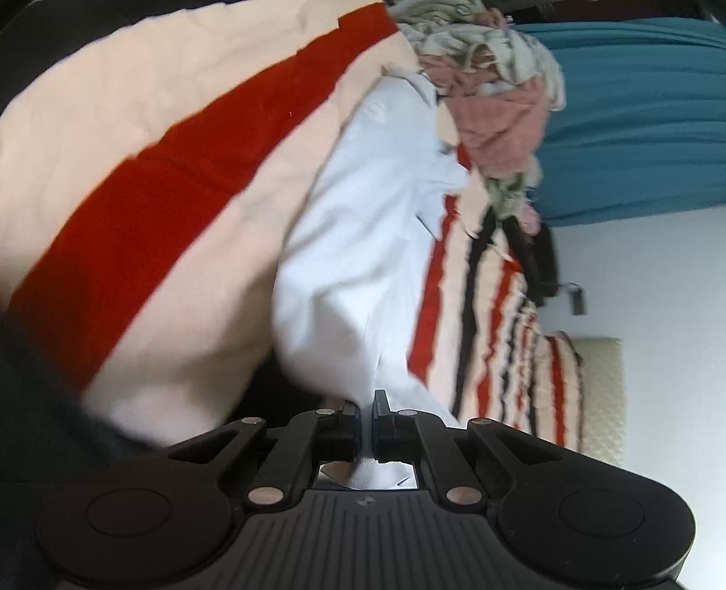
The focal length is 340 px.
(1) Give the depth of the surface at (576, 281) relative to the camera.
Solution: 1829 mm.
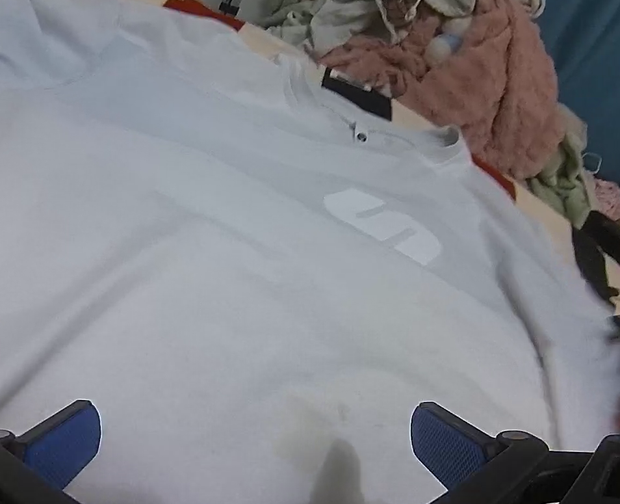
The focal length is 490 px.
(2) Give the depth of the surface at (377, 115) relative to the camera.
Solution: 539 mm.
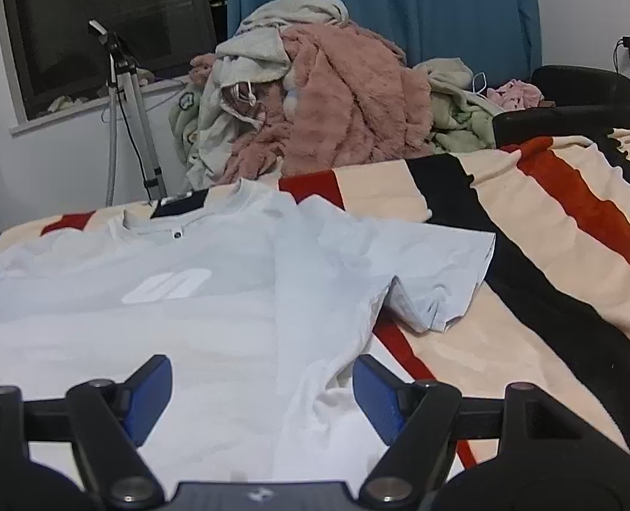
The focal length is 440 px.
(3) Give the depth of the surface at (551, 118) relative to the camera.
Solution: 1130 mm.
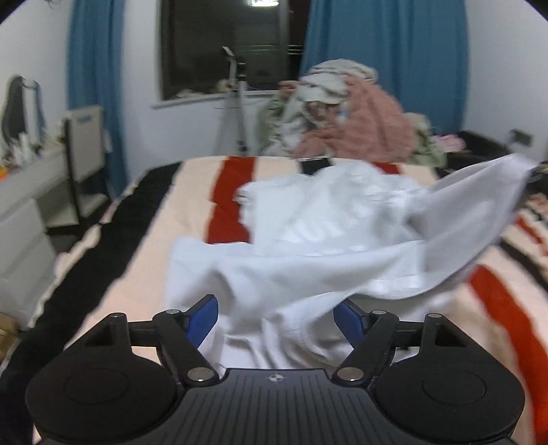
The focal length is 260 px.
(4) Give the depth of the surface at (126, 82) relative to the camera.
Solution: 1303 mm.
